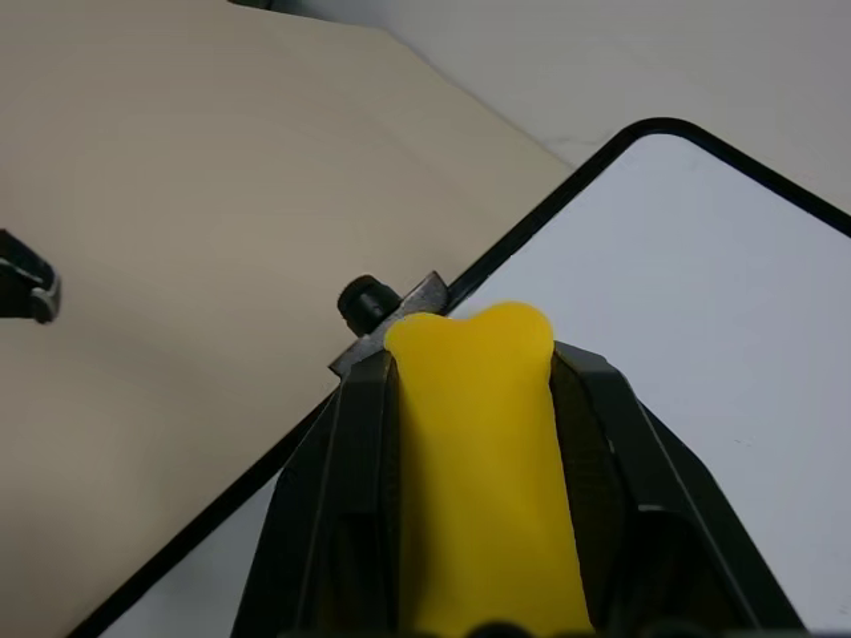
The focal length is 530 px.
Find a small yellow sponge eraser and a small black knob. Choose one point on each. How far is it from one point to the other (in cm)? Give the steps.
Small yellow sponge eraser: pixel (488, 545), depth ~ 8.2 cm
Small black knob: pixel (364, 305), depth ~ 12.4 cm
Difference in the image plane ~ 4.5 cm
Depth difference = 12.4 - 8.2 = 4.2 cm
Straight-line distance = sqrt(difference in the image plane**2 + depth difference**2) = sqrt(4.5**2 + 4.2**2) = 6.2 cm
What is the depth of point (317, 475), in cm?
6.8
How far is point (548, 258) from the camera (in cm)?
12.7
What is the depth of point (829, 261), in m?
0.117
